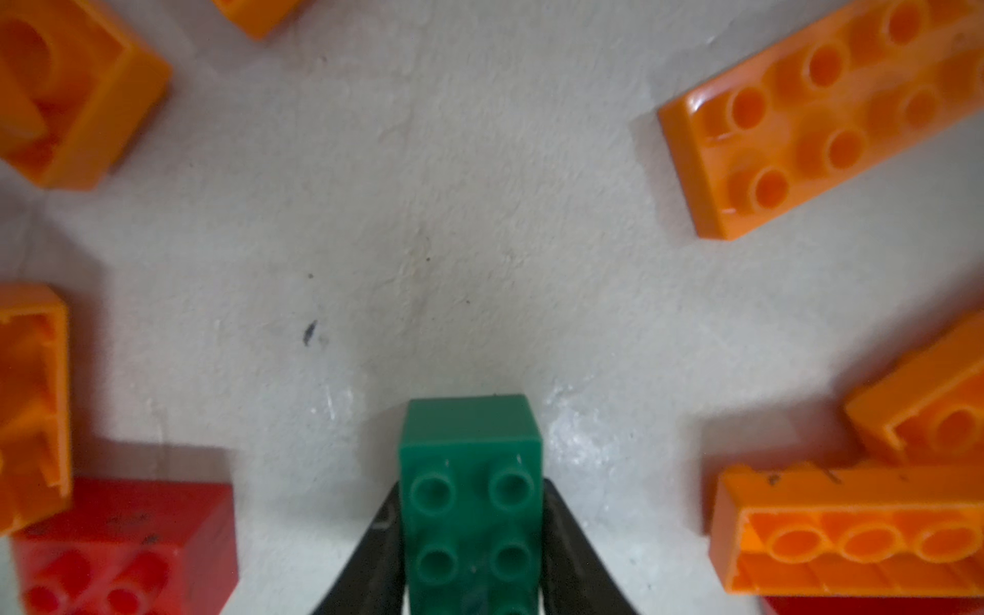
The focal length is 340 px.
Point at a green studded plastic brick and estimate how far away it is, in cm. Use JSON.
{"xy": [473, 443], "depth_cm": 7.3}
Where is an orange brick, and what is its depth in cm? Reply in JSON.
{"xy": [876, 75], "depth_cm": 7.1}
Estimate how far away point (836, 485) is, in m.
0.08
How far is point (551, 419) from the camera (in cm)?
9.4
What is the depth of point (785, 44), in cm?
7.0
